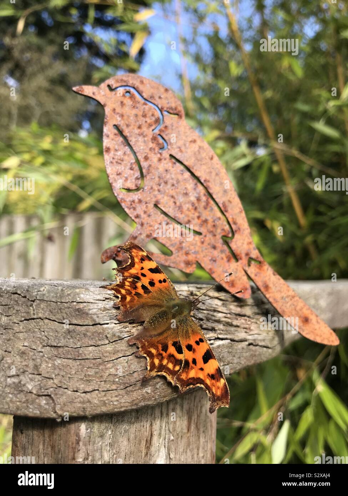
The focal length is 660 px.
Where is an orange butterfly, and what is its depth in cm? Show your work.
Location: (167, 328)
Edge pixels: (120, 247), (216, 408)
Size in the image = √((216 - 120)² + (408 - 247)²) = 187 px
Actual size ≈ 4.9 cm
Depth = focal length · actual size / size in the image = 660 · 4.9 / 187 = 17.3 cm
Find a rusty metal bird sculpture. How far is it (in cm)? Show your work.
Location: (184, 195)
Edge pixels: (91, 86), (325, 343)
Size in the image = √((325 - 91)² + (343 - 86)²) = 348 px
Actual size ≈ 11.0 cm
Depth = focal length · actual size / size in the image = 660 · 11.0 / 348 = 20.9 cm
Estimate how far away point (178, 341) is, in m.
0.174
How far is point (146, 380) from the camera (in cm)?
17.2
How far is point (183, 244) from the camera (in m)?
0.205
